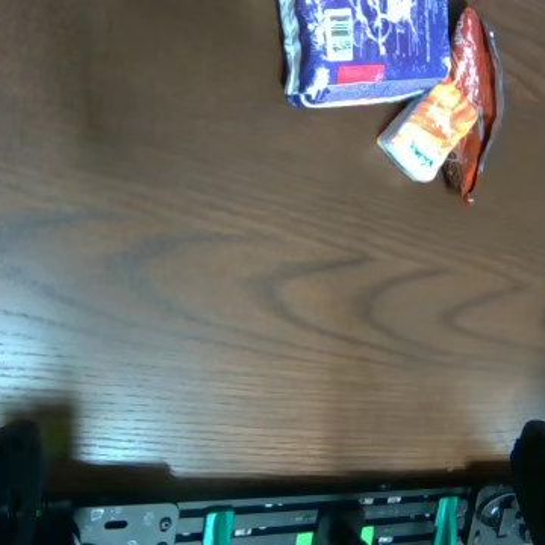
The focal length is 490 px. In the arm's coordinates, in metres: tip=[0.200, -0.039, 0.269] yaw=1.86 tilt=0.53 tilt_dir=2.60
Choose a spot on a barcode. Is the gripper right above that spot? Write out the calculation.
Barcode: at (335, 44)
Spot straight below the gripper: (116, 279)
Offset right in the picture ≈ 0.141 m
Offset up in the picture ≈ 0.166 m
Picture right, in the arm's axes = (cos(yaw), sin(yaw)) = (cos(1.86), sin(1.86)) = (-0.285, 0.958)
Picture up, in the arm's axes = (-sin(yaw), cos(yaw)) = (-0.958, -0.285)
Move = offset right * picture right + offset up * picture up = 0.141 * (-0.285, 0.958) + 0.166 * (-0.958, -0.285) = (-0.199, 0.088) m
Goal = tip + move = (0.200, -0.039) + (-0.199, 0.088) = (0.001, 0.049) m
Length of the move = sqrt((-0.199)^2 + 0.088^2) = 0.218 m
Lined up (within 0.02 m)? 0.218 >= 0.02, so no
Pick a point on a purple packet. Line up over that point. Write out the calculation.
Purple packet: at (368, 46)
Spot straight below the gripper: (116, 279)
Offset right in the picture ≈ 0.168 m
Offset up in the picture ≈ 0.168 m
Picture right, in the arm's axes = (cos(yaw), sin(yaw)) = (cos(1.86), sin(1.86)) = (-0.285, 0.958)
Picture up, in the arm's axes = (-sin(yaw), cos(yaw)) = (-0.958, -0.285)
Move = offset right * picture right + offset up * picture up = 0.168 * (-0.285, 0.958) + 0.168 * (-0.958, -0.285) = (-0.209, 0.113) m
Goal = tip + move = (0.200, -0.039) + (-0.209, 0.113) = (-0.009, 0.074) m
Length of the move = sqrt((-0.209)^2 + 0.113^2) = 0.238 m
Lined up before the move (within 0.02 m)? 0.238 >= 0.02, so no
